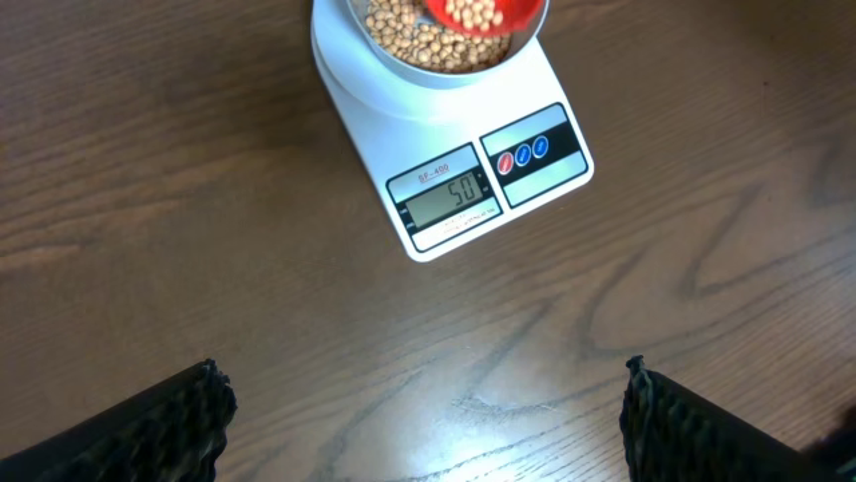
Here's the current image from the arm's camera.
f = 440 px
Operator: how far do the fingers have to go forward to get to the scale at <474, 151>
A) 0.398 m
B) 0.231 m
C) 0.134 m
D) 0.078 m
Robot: B) 0.231 m
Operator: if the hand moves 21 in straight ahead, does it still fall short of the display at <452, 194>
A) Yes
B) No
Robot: B) No
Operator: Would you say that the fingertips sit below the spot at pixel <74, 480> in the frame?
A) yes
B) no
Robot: B) no
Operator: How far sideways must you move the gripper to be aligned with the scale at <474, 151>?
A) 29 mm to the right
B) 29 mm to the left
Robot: A) 29 mm to the right
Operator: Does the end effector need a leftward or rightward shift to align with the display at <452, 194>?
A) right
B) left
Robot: A) right
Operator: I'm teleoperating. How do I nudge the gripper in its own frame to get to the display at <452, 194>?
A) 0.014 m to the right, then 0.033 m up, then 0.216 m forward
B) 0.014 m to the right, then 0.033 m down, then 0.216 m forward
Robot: B) 0.014 m to the right, then 0.033 m down, then 0.216 m forward
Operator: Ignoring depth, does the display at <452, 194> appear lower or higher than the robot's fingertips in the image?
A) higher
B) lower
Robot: A) higher
